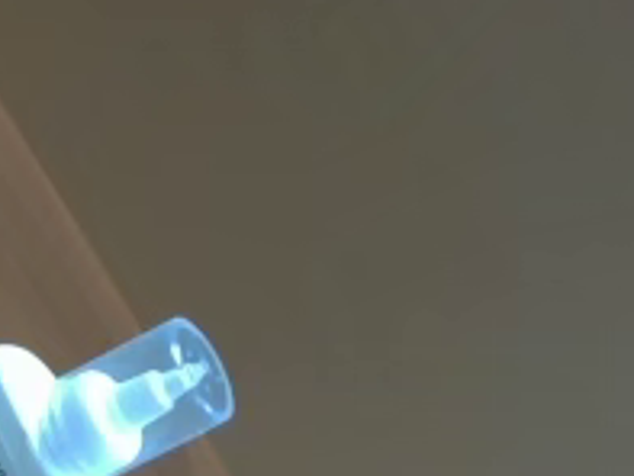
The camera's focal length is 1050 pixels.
At what distance from the camera does the point at (91,101) appear? Tell me briefly.
Close to 0.608 meters.

At what distance from the camera does the point at (37,445) appear? Tell me briefly.
Close to 0.259 meters.

At what distance from the camera does the point at (33,419) appear? Tell me briefly.
Close to 0.262 meters.

